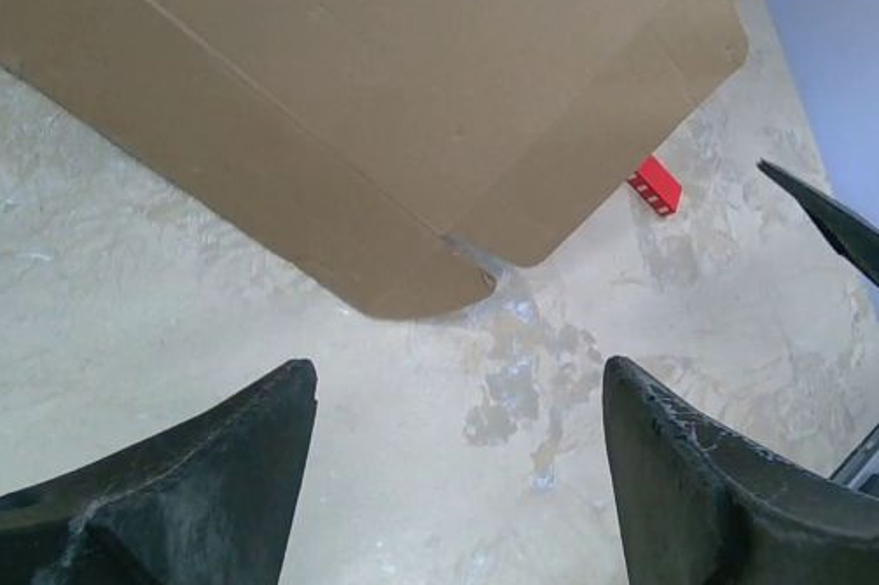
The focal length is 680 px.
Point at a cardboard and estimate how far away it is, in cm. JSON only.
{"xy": [395, 49], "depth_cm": 28.9}
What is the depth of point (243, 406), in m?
0.110
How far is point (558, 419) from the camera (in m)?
0.422
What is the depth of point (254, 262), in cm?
32.1
